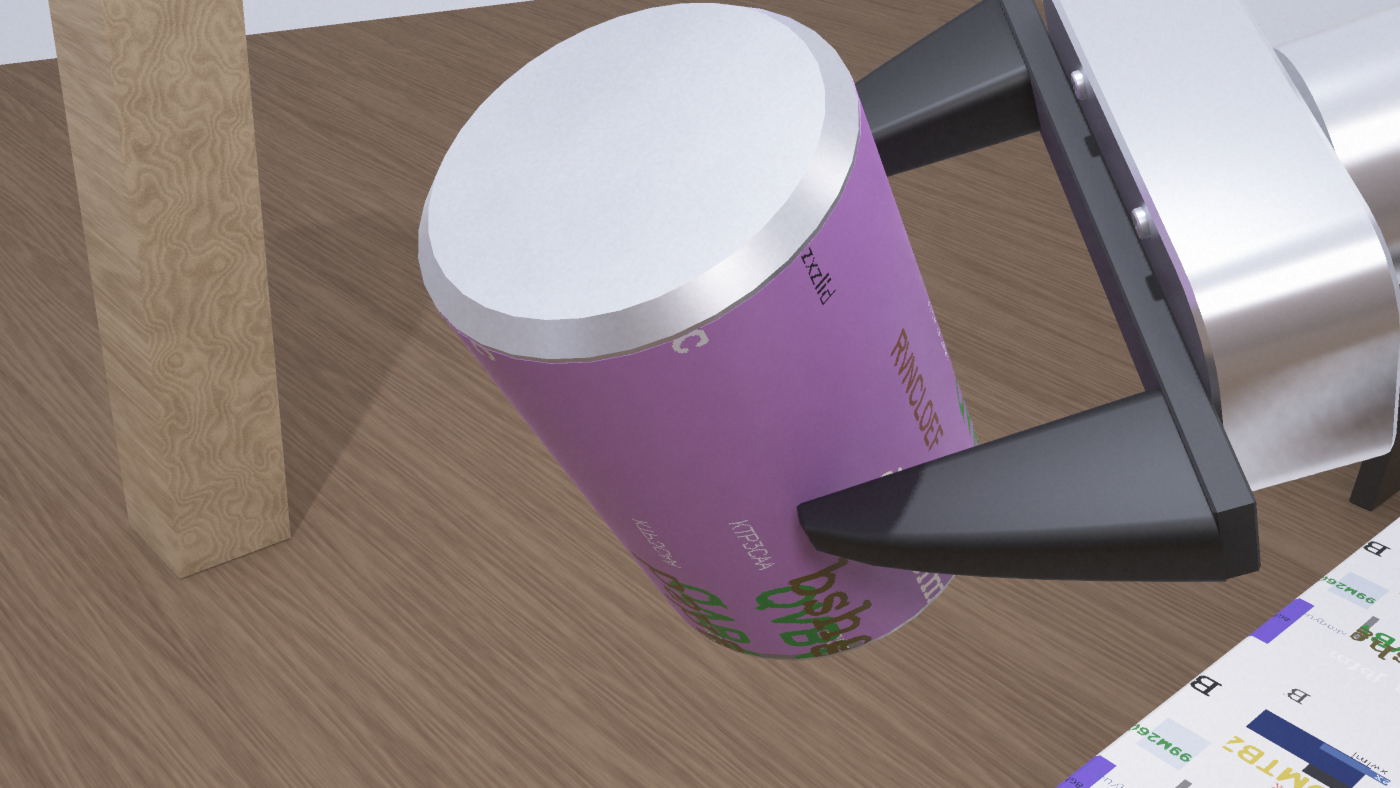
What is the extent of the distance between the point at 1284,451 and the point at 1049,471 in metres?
0.038

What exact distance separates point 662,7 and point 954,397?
88 mm

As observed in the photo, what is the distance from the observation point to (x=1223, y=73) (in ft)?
0.708

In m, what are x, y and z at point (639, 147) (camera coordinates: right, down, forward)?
(-0.009, -0.038, 0.211)

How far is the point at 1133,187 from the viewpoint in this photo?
21.4 centimetres

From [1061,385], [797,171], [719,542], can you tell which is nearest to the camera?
[797,171]

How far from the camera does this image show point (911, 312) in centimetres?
22.7

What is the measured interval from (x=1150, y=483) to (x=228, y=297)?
169.4 centimetres

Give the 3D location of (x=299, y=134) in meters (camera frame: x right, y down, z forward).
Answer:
(-1.038, -0.673, 3.570)

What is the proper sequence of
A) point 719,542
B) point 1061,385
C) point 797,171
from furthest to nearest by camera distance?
point 1061,385 → point 719,542 → point 797,171

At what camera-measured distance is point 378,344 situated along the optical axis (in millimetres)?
2535

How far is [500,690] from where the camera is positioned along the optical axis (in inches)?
67.52

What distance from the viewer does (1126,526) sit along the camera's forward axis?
0.654ft

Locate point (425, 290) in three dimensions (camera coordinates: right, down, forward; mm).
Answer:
(-550, -207, 2760)

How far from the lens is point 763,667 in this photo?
1787mm

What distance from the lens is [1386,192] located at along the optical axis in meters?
0.211

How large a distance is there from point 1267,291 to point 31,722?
1708mm

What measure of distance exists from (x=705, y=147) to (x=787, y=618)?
95 millimetres

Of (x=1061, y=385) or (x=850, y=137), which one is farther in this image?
(x=1061, y=385)

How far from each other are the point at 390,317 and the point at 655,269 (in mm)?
2518

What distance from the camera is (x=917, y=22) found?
5202 mm

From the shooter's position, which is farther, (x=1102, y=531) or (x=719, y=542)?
(x=719, y=542)
